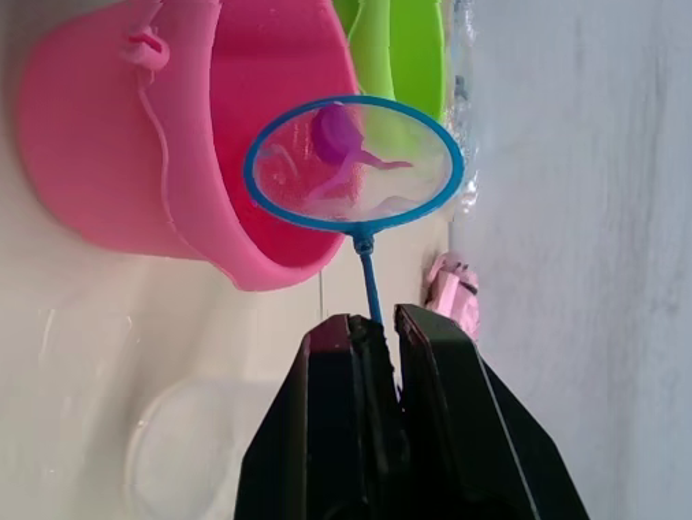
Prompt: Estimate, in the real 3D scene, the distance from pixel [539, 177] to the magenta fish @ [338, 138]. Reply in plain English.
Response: It's about 58.7 cm.

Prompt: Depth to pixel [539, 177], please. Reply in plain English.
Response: Maybe 70.1 cm.

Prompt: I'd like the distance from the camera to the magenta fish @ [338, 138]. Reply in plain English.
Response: Estimated at 17.7 cm.

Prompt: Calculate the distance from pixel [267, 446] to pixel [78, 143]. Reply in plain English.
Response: Around 14.1 cm, point to point.

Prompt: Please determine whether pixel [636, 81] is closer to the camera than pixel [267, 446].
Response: no

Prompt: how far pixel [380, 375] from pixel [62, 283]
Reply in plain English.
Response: About 17.0 cm, straight-line.

